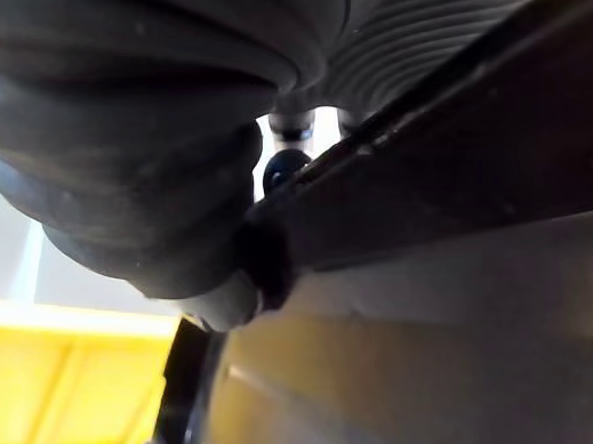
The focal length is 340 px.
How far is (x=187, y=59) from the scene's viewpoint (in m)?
0.052

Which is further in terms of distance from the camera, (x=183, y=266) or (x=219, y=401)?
(x=219, y=401)

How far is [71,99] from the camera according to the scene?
4.7 centimetres

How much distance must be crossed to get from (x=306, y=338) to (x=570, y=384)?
67 mm

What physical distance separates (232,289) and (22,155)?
5.5cm

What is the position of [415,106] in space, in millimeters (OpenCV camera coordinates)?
(21, -20, 62)

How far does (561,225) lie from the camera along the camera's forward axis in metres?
0.052

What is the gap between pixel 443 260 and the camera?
67mm

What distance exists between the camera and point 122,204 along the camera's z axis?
0.202ft

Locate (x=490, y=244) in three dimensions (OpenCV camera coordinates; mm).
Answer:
(35, 4, 60)

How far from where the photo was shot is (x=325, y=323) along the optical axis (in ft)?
0.313

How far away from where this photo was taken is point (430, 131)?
0.204 ft

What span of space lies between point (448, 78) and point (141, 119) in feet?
0.158

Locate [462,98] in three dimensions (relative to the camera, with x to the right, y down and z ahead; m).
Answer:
(0.027, -0.020, 0.057)

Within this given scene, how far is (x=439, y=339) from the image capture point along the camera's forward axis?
0.065 metres

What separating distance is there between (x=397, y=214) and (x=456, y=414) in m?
0.040

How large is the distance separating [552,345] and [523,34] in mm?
45

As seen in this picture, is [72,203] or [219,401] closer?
[72,203]

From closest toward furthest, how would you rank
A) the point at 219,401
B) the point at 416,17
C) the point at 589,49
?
1. the point at 589,49
2. the point at 416,17
3. the point at 219,401

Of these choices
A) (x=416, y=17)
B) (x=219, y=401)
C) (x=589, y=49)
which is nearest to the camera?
(x=589, y=49)

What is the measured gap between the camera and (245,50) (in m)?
0.055

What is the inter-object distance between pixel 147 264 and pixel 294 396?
0.211 feet
